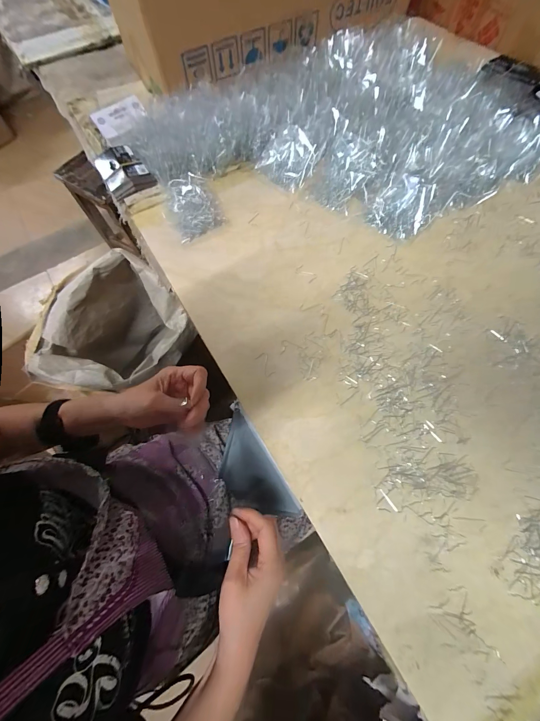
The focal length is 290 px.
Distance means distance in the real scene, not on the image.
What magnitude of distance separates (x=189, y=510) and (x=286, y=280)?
1.244ft

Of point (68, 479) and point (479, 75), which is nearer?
point (68, 479)

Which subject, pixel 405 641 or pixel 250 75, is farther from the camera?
pixel 250 75

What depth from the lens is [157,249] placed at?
464 mm

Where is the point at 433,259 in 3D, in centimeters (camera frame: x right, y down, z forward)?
(25.1, -15.6, 44.4)

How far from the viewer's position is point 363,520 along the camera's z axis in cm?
32.9

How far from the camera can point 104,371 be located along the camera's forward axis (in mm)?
579

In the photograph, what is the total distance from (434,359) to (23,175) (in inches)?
91.50

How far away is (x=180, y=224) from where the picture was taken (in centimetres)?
47.4

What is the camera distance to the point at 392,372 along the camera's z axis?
0.383 metres

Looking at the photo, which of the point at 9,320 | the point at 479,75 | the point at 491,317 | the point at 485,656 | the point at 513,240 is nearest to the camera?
the point at 485,656

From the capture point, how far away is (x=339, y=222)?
0.484 m

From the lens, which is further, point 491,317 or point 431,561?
point 491,317

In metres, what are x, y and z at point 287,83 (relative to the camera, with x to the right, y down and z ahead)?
(0.033, -0.513, 0.535)

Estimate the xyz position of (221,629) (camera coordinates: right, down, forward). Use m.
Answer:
(-0.047, 0.261, 0.280)

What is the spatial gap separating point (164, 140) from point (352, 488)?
0.622 meters

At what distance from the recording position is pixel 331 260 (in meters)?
0.447

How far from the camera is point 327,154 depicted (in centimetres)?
50.6

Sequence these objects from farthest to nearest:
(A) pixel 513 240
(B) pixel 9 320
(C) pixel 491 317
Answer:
(B) pixel 9 320
(A) pixel 513 240
(C) pixel 491 317

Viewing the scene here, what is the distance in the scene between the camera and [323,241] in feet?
1.521

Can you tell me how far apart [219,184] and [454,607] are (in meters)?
0.672

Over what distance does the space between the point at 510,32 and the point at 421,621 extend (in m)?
0.949

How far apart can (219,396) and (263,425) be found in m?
0.663
